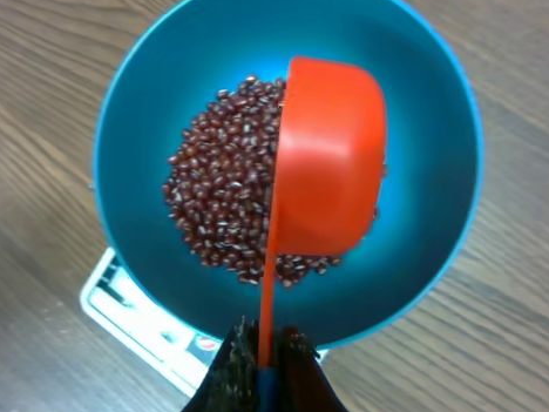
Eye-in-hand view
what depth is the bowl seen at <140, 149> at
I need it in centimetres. 19.9 cm
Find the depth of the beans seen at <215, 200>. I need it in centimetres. 20.7 cm
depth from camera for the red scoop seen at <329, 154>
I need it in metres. 0.110 m
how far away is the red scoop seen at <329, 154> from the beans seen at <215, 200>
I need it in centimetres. 10.8 cm
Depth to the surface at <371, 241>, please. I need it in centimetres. 21.3 cm
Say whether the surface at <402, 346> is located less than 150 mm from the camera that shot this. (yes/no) No
